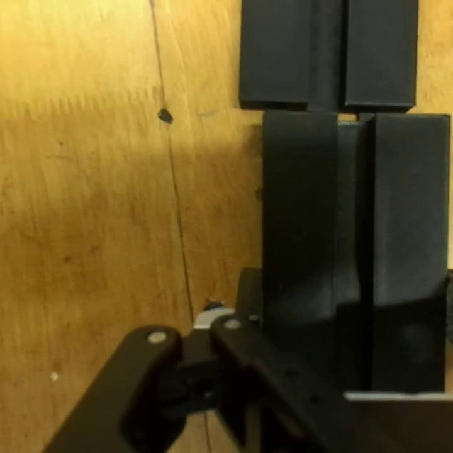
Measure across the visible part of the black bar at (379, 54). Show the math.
Real span: about 2.5 cm
Opposite edges: (346, 54), (416, 55)
Span in the image = sqrt((416 - 346)^2 + (55 - 54)^2) = 70 px
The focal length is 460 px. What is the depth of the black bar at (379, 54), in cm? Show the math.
Distance = focal length * real span / span in the image = 460 * 2.5 / 70 = 16.4 cm
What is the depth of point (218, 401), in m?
0.118
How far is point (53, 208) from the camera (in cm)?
17.5
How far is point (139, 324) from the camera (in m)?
0.176
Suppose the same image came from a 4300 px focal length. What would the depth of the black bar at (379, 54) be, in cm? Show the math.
Distance = focal length * real span / span in the image = 4300 * 2.5 / 70 = 153.6 cm
